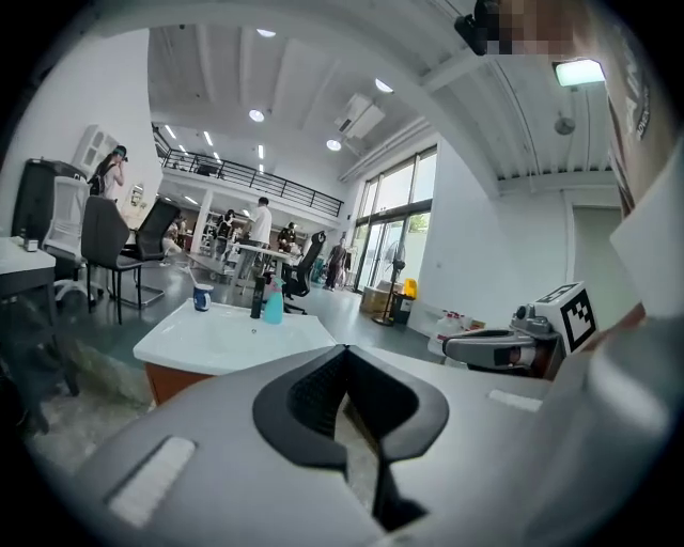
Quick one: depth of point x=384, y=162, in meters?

Maybe 4.57 m.

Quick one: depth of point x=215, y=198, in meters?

Maybe 4.95 m.

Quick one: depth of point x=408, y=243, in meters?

Maybe 3.70 m.

